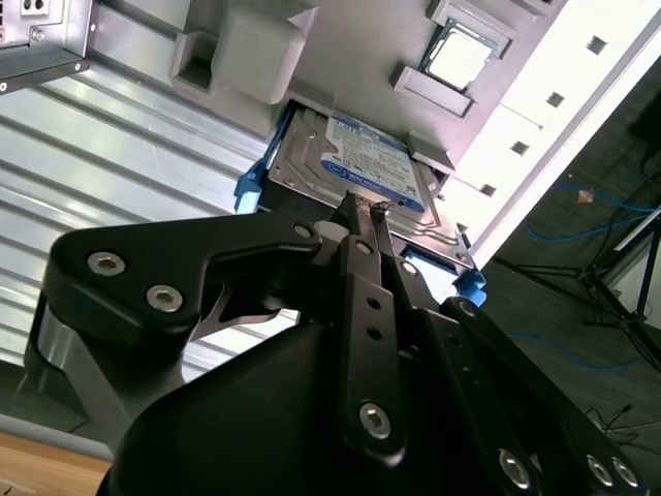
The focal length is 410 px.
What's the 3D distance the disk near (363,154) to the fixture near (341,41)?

about 4 in

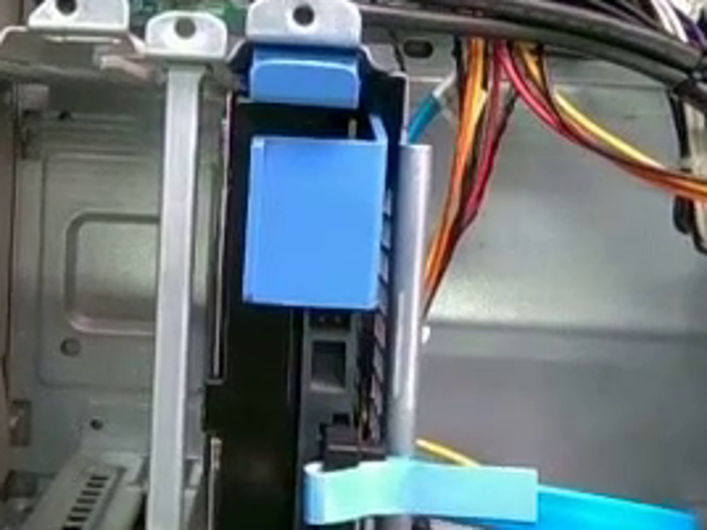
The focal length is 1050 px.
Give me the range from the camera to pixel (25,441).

about 12 in

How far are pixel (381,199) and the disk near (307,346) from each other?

about 1 in

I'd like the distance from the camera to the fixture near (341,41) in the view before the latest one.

about 11 in

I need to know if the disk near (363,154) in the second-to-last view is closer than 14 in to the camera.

yes

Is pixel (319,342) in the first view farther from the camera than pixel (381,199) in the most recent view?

no

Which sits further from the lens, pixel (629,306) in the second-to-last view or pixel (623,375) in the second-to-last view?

pixel (623,375) in the second-to-last view

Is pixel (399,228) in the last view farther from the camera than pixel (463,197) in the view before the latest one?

no

